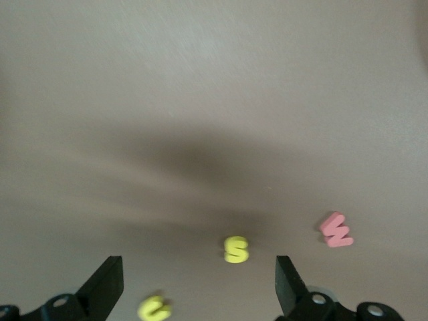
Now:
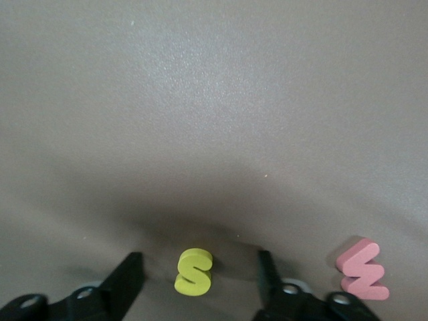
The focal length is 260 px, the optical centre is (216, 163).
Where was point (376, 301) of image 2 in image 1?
[346, 246]
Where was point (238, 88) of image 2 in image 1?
[244, 138]
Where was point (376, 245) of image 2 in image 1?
[342, 215]
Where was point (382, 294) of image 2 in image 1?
[349, 242]
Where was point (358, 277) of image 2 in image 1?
[334, 235]
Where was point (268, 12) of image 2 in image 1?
[255, 86]
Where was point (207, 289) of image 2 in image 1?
[244, 257]
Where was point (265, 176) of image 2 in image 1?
[269, 187]
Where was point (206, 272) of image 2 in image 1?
[242, 248]
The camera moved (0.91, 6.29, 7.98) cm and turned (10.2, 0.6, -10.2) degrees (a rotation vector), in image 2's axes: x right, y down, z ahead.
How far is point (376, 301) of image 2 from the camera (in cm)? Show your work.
Same point in image 1: (346, 246)
Lens distortion: small
With the camera's turn undone = (346, 246) rotated by (-10.2, -0.6, 10.2) degrees = (331, 324)
Disparity in x = 331 − 376 = -45 px
Pixels from centre = 331 − 216 = 115 px
Depth = (focal length × move right − pixels from centre × move ahead) ÷ disparity = (260 × 0.91 − 115 × 7.98) ÷ (-45) = (236.6 − 917.7) ÷ (-45) = -681.1 ÷ (-45) = 15.1 cm
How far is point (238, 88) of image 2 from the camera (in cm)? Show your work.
Same point in image 1: (244, 138)
Lens distortion: small
With the camera's turn undone = (244, 138) rotated by (-10.2, -0.6, 10.2) degrees = (241, 189)
Disparity in y = 189 − 88 = 101 px
Pixels from centre = 189 − 163 = 26 px
Depth = (focal length × move down − pixels from centre × move ahead) ÷ disparity = (260 × 6.29 − 26 × 7.98) ÷ 101 = (1635.4 − 207.48) ÷ 101 = 1427.92 ÷ 101 = 14.1 cm
